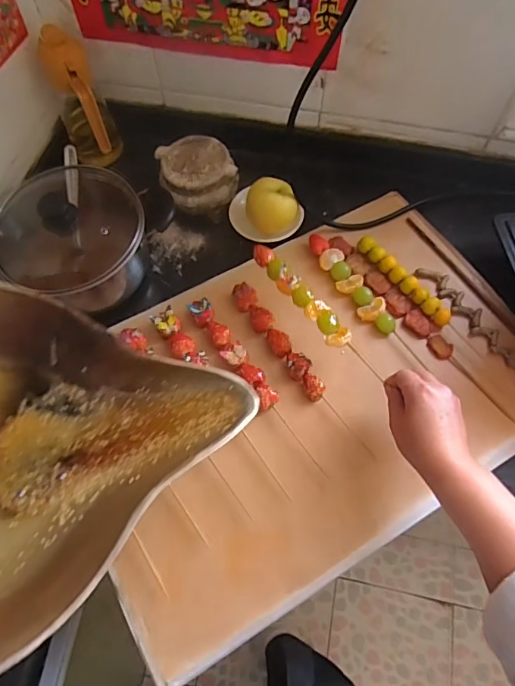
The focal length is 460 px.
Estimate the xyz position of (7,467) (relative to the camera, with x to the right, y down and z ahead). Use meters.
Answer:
(-0.229, 0.114, 0.420)

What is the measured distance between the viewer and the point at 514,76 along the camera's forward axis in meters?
0.57

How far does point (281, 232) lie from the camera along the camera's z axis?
0.65 metres

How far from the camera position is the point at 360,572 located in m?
1.16

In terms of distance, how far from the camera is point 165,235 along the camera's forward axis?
66.9 centimetres

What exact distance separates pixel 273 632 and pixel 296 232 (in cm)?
96.0

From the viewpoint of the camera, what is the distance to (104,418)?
1.426ft

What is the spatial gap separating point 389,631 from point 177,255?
1.03m

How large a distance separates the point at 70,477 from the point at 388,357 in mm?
393

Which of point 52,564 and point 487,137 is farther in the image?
point 487,137

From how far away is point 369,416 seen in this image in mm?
562

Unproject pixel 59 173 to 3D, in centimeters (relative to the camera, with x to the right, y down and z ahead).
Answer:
(-26.4, -22.7, 61.3)

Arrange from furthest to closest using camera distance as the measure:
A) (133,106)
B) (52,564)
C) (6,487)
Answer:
(133,106) → (6,487) → (52,564)

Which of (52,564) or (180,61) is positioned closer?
(52,564)

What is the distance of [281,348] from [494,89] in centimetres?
43.6

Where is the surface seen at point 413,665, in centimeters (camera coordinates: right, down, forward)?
(36.9, 76.1, 108.6)

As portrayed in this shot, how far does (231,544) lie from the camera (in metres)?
0.49

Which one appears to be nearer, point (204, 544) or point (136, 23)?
point (204, 544)

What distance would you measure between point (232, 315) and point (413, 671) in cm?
101.5

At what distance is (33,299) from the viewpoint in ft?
1.37

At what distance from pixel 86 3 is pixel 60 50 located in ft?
0.25

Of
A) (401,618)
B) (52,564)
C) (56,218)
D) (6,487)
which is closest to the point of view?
(52,564)

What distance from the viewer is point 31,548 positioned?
1.248 feet
